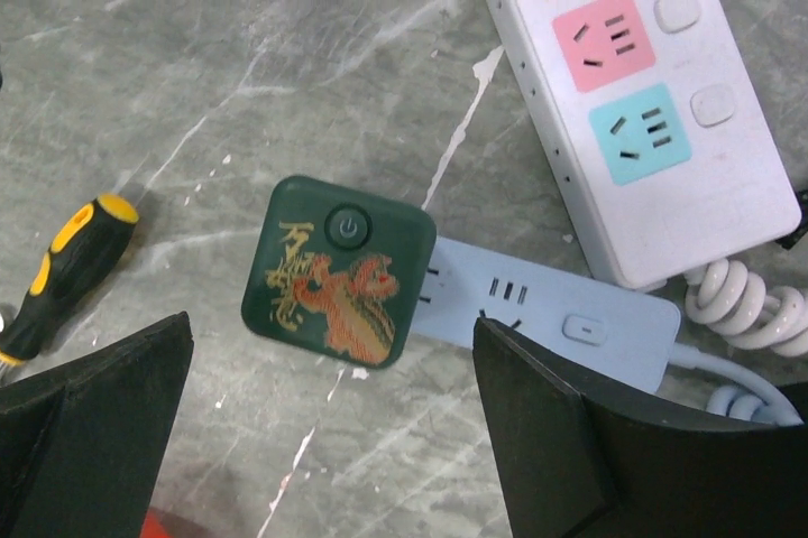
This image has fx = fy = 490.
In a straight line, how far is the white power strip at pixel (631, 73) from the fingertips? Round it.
approximately 7 in
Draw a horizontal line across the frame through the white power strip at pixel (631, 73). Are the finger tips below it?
yes
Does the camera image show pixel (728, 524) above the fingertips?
no
